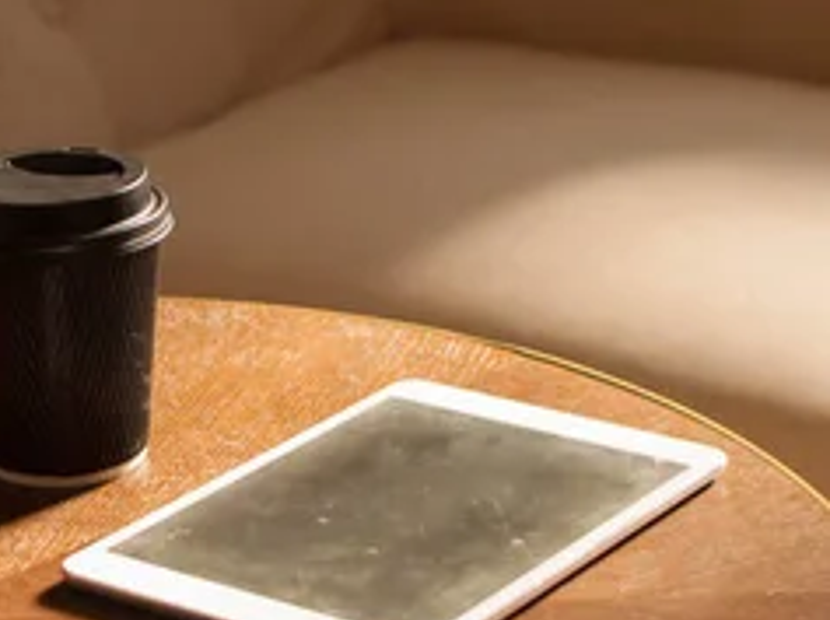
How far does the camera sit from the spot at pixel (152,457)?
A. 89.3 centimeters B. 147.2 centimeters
B
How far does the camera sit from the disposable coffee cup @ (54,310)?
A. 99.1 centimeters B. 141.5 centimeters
B
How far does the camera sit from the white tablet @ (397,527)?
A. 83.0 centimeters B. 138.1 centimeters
B
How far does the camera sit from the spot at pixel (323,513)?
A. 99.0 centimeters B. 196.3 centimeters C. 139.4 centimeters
C
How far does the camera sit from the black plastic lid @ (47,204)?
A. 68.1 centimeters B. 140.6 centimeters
B
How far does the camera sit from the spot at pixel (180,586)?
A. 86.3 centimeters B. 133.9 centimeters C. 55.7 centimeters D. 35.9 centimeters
B
